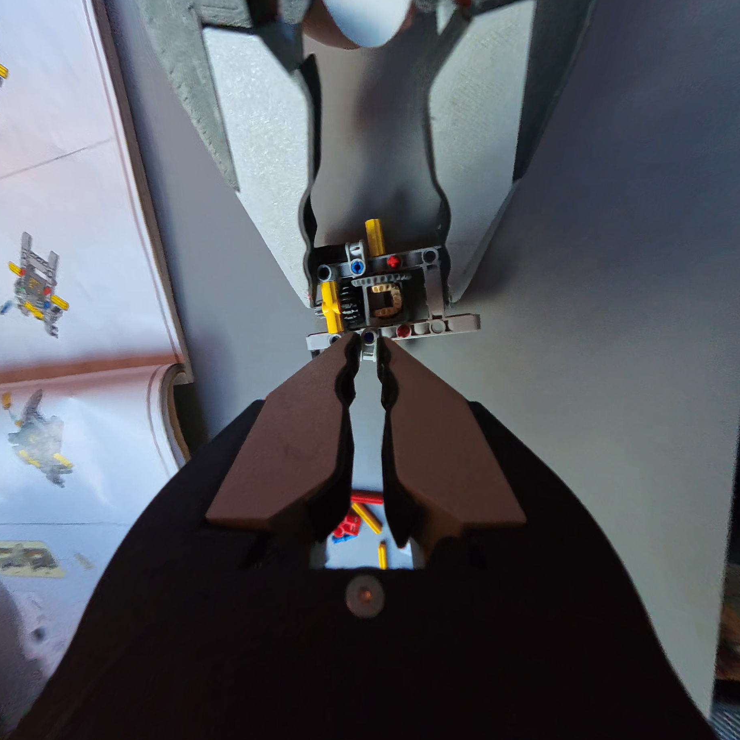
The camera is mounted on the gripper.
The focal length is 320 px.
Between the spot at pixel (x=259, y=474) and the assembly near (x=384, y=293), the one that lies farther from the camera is the assembly near (x=384, y=293).
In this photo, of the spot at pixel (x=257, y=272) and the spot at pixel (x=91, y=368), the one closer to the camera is the spot at pixel (x=257, y=272).
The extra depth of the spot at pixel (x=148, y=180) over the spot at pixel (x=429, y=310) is 3.3 cm.
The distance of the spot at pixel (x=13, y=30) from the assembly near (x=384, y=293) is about 25.6 cm.
